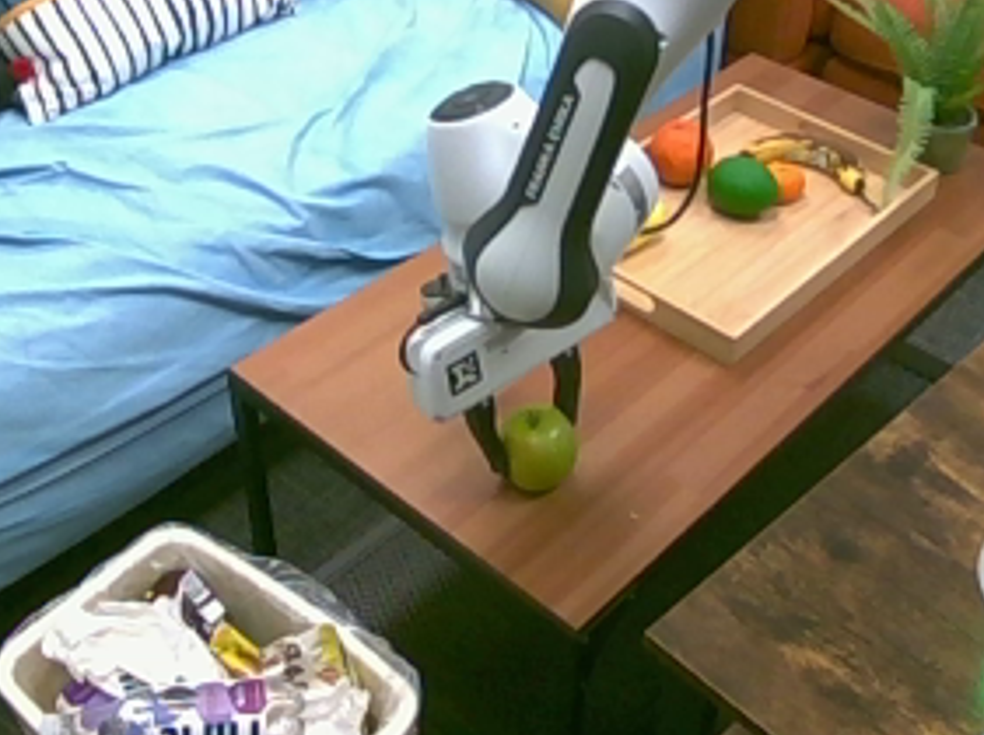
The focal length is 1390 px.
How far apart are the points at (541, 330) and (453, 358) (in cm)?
8.8
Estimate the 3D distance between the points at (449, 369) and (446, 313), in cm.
4.5
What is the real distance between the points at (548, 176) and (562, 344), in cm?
28.7
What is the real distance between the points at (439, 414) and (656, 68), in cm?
37.9
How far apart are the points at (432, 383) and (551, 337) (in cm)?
12.0
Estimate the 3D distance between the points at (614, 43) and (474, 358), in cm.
35.0
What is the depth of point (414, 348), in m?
1.099
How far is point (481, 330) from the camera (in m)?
1.116
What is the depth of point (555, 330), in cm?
116.7
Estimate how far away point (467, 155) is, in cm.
103.6
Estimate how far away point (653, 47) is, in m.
0.870
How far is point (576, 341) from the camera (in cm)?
118.7
